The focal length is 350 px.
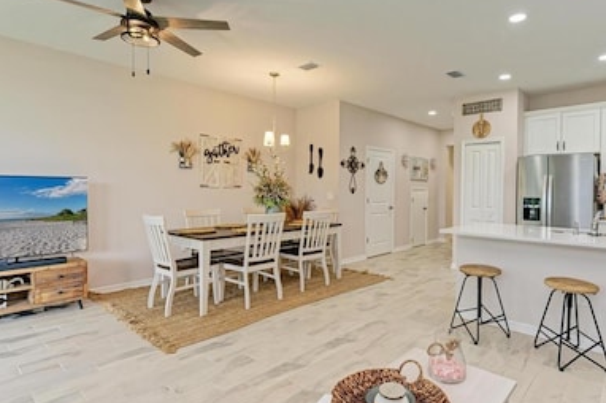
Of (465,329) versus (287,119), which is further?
(287,119)

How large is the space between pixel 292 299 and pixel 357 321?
96cm

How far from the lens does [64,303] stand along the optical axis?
13.8ft

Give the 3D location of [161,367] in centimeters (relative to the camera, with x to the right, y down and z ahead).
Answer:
(-94, 115, 275)

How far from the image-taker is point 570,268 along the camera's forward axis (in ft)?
8.49

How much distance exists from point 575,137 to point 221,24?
438 centimetres

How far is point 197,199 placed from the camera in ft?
17.8

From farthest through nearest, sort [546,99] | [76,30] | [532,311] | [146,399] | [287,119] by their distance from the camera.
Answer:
[287,119]
[546,99]
[76,30]
[532,311]
[146,399]

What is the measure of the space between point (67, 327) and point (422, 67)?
4.41 m

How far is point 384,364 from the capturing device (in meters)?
2.54

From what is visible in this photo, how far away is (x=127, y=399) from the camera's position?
239 cm

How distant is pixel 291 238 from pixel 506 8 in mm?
3370

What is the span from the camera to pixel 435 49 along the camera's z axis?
342 cm

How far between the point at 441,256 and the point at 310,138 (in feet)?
10.7

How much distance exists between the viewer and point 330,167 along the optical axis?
228 inches

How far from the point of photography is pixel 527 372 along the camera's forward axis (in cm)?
226

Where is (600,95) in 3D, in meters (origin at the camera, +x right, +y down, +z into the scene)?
(4.10, -1.45, 4.14)

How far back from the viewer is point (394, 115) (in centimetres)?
654

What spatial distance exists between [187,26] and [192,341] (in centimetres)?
243

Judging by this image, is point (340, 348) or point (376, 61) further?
point (376, 61)

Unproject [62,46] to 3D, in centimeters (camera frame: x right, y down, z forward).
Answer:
(-245, -166, 423)

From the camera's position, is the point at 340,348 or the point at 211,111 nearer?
the point at 340,348

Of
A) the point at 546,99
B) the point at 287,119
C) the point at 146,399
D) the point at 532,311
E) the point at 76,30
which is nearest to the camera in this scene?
the point at 146,399
